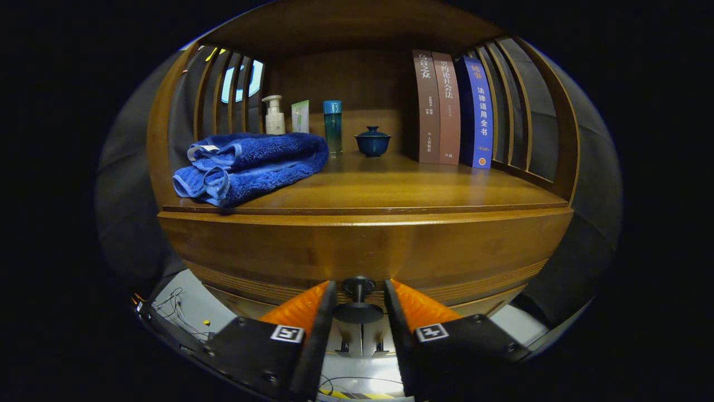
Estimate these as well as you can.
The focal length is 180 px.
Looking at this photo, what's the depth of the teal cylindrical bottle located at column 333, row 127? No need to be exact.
33 centimetres
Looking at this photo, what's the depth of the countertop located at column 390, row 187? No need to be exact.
16 centimetres
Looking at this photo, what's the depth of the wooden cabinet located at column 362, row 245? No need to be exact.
11 centimetres
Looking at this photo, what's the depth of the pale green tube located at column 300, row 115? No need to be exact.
31 centimetres
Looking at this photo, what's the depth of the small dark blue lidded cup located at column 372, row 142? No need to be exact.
31 centimetres
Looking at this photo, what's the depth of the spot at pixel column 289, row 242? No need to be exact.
11 centimetres
